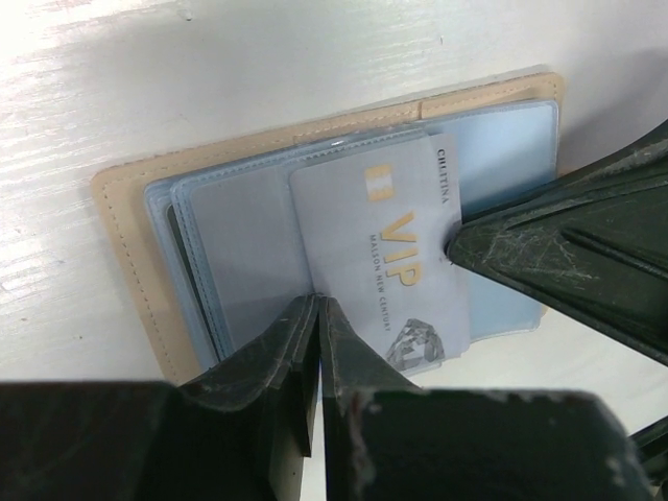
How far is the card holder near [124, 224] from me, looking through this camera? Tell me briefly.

12.7 centimeters.

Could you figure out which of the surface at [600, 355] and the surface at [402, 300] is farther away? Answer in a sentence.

The more distant is the surface at [600, 355].

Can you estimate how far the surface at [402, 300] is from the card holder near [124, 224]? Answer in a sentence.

It's about 9.0 centimeters.

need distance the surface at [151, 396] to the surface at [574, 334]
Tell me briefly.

Around 23.7 centimeters, point to point.

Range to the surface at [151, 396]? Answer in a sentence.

I'd say 3.2 centimeters.

